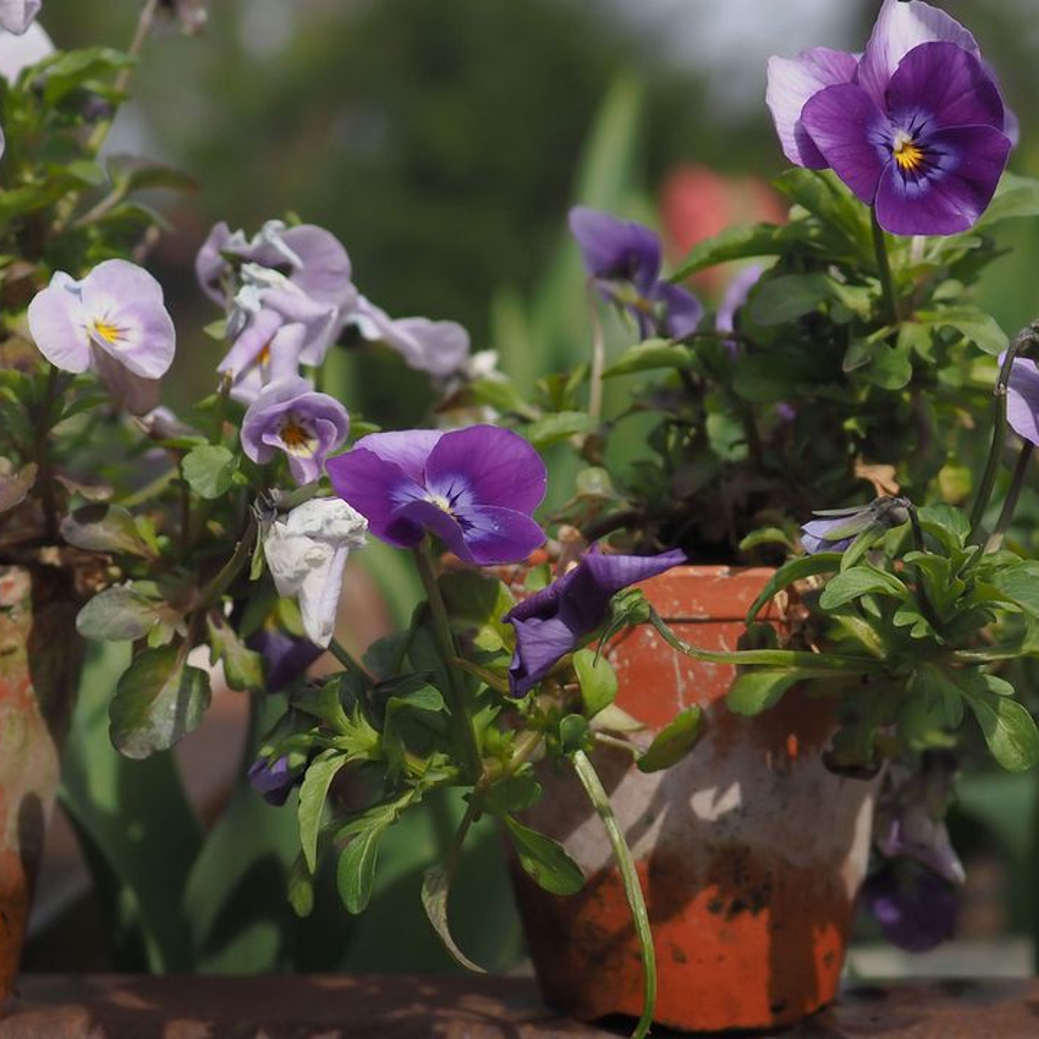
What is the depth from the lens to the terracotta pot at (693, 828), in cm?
130.4
